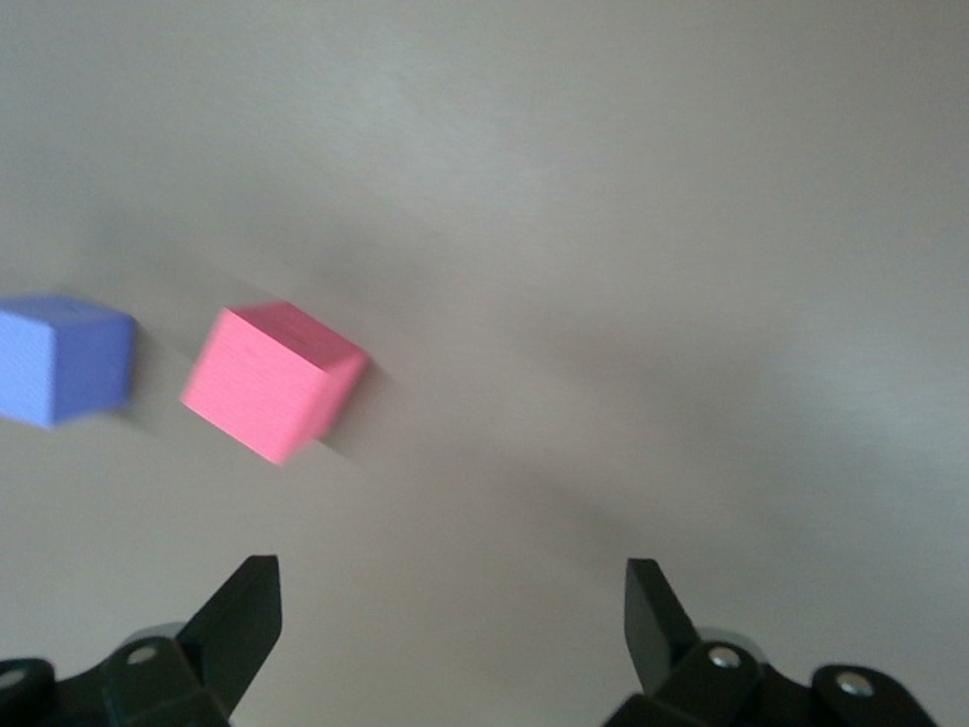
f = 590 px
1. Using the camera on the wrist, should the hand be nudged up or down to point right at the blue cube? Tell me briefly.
Up, in its own frame.
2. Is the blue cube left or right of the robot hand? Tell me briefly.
Looks like left.
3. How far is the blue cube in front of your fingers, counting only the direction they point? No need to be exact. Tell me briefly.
I'd say 7 in.
